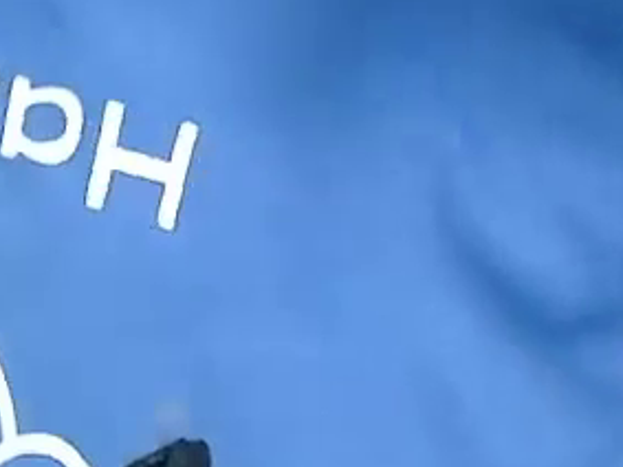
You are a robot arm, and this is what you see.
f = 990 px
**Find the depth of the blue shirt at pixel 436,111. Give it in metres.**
About 0.184 m

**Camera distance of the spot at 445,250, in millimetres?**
About 189 mm

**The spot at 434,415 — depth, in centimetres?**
About 19.6 cm

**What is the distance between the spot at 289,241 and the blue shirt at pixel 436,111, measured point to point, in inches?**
About 1.5 in

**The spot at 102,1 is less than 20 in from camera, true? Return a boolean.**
True

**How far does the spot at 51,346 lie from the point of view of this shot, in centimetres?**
About 20.3 cm

